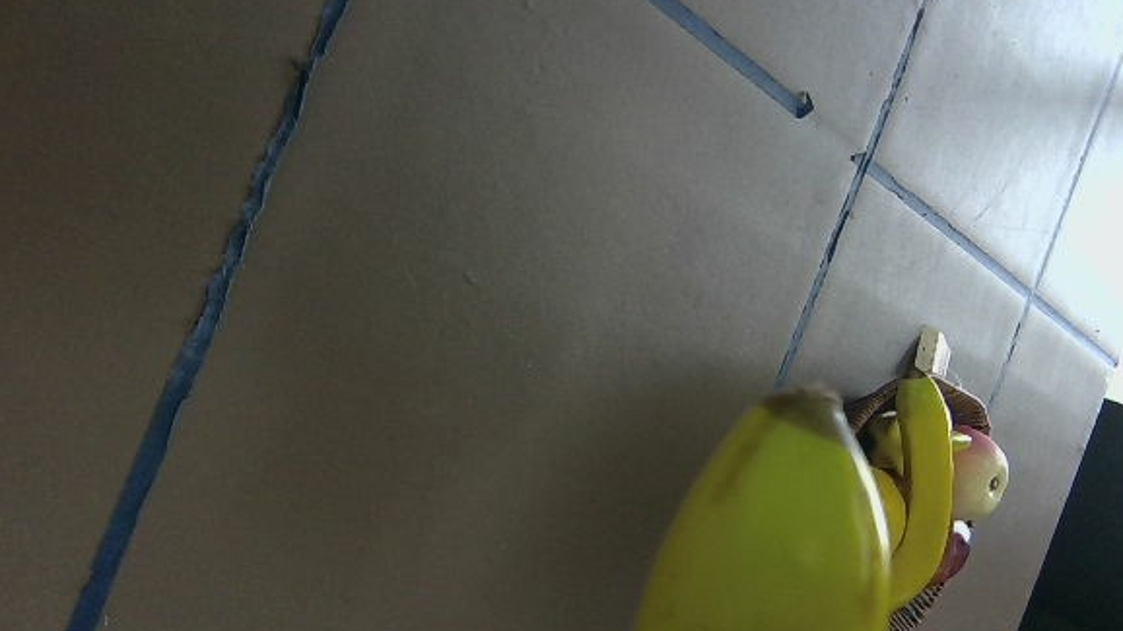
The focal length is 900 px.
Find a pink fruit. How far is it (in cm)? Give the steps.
Position in the image: (982, 472)
Endpoints: (977, 518), (983, 435)
Size in the image = √((983 − 977)² + (518 − 435)²) = 83 px
Physical size ≈ 6.8 cm
Depth = focal length × physical size / size in the image = 900 × 6.8 / 83 = 73.7 cm
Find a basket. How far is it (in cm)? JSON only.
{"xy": [964, 408], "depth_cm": 76.6}
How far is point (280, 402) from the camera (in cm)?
36.1
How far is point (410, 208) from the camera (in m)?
0.380
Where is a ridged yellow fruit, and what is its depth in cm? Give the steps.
Position in the image: (921, 410)
Endpoints: (920, 592), (926, 378)
Size in the image = √((926 − 920)² + (592 − 378)²) = 214 px
Physical size ≈ 15.1 cm
Depth = focal length × physical size / size in the image = 900 × 15.1 / 214 = 63.5 cm
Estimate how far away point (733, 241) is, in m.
0.544
